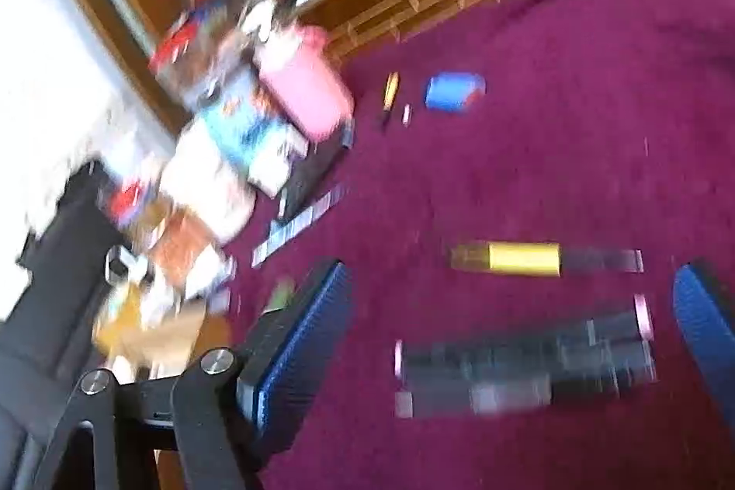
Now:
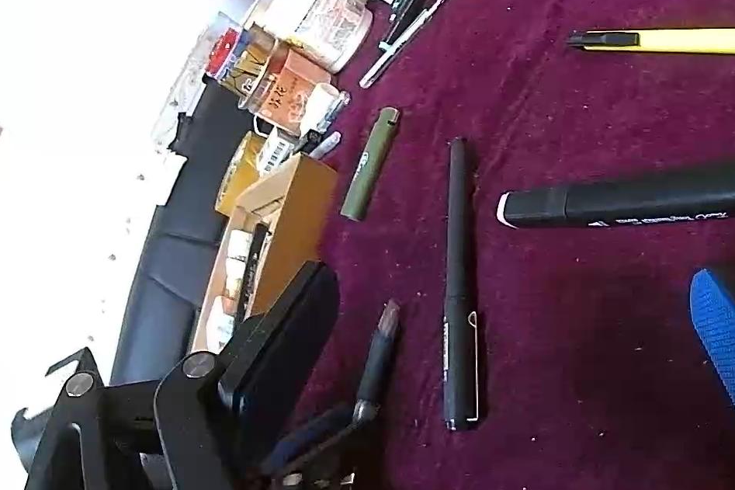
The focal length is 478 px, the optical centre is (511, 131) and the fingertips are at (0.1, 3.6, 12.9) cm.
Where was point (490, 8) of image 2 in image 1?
[371, 221]
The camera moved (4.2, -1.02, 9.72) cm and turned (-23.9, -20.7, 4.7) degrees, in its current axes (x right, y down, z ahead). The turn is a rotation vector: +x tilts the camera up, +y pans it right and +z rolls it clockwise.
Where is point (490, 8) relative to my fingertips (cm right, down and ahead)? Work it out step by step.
Match in image 1: (371, 221)
Lens distortion: too large to triangulate
Depth by eye: about 31.1 cm
Right of the camera: about -1.4 cm
Down from the camera: about -8.3 cm
Offset = (right, down, depth) - fingertips = (-1.4, -8.3, 31.1) - (0.1, 3.6, 12.9) = (-1.5, -11.9, 18.2) cm
Between the fingers? no
